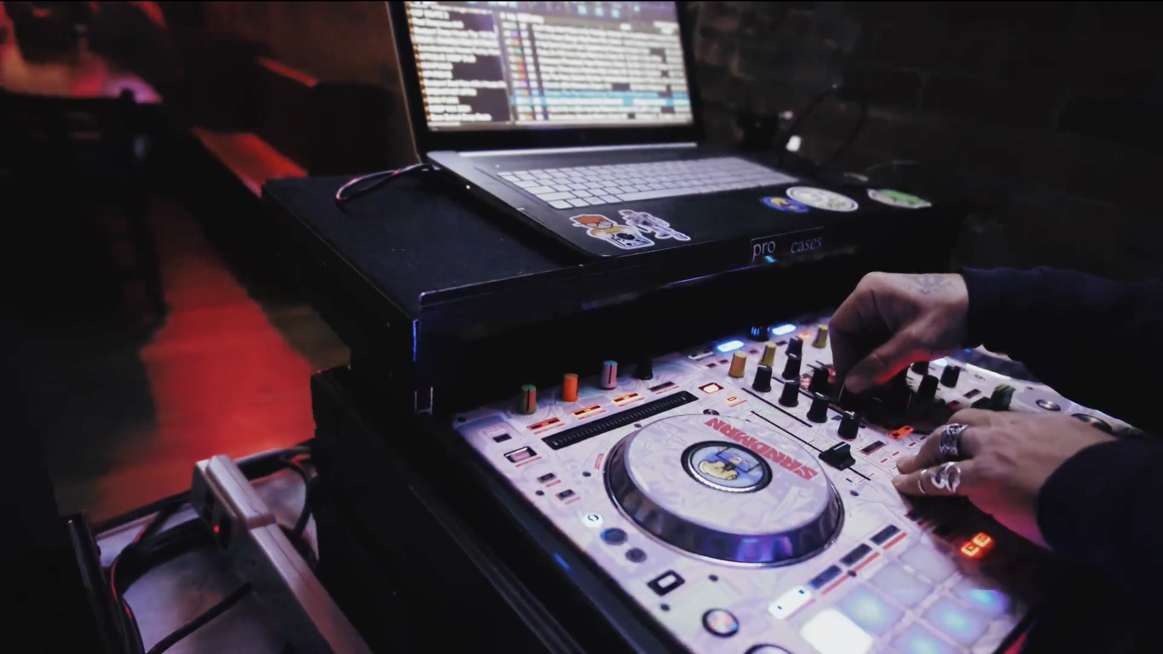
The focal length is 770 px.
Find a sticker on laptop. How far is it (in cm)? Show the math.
Position in the image: (611, 232)
Endpoints: (570, 217), (652, 245)
Apparent size = sqrt((652 - 570)^2 + (245 - 217)^2) = 87 px
True size ≈ 7.1 cm
Distance = focal length * true size / apparent size = 770 * 7.1 / 87 = 62.8 cm
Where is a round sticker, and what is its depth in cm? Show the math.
Position in the image: (727, 467)
Endpoints: (686, 456), (770, 478)
Apparent size = sqrt((770 - 686)^2 + (478 - 456)^2) = 87 px
True size ≈ 6.0 cm
Distance = focal length * true size / apparent size = 770 * 6.0 / 87 = 53.1 cm
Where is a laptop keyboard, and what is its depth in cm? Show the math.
Position in the image: (642, 180)
Endpoints: (502, 178), (793, 178)
Apparent size = 793 - 502 = 291 px
True size ≈ 30.1 cm
Distance = focal length * true size / apparent size = 770 * 30.1 / 291 = 79.6 cm
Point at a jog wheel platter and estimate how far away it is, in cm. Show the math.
Position in the image: (725, 489)
Endpoints: (608, 459), (841, 521)
Apparent size = sqrt((841 - 608)^2 + (521 - 459)^2) = 241 px
True size ≈ 16.0 cm
Distance = focal length * true size / apparent size = 770 * 16.0 / 241 = 51.1 cm
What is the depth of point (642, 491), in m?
0.50
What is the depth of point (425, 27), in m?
0.79
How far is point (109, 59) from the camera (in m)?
1.15
